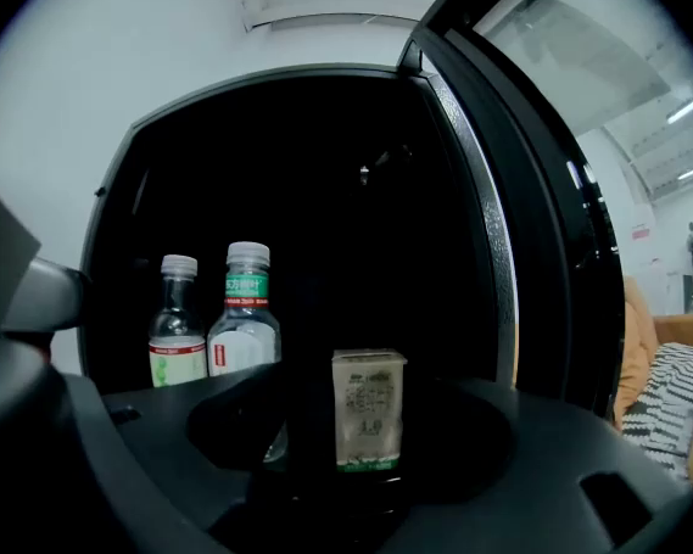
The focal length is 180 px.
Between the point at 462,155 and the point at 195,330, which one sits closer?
the point at 462,155

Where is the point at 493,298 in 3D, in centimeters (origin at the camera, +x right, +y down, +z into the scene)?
(8.9, 1.3, 9.4)

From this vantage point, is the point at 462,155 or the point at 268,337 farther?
the point at 268,337

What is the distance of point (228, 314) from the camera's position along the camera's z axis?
0.445 feet

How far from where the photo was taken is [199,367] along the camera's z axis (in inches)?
5.74

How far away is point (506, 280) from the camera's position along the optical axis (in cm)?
9.2

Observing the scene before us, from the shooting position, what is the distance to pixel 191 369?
138mm

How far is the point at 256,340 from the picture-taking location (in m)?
0.129

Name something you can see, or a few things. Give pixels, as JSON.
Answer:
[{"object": "small carton", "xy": [369, 410]}]

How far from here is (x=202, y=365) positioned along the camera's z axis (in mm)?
149

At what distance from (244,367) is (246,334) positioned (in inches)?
1.00

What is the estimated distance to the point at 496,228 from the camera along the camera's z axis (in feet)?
0.314

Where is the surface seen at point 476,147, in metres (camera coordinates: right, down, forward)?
(0.094, -0.094, 0.101)

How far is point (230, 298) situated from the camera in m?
0.139

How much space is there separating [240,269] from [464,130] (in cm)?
21.2

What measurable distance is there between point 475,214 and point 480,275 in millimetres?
39

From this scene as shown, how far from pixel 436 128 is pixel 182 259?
0.264 metres
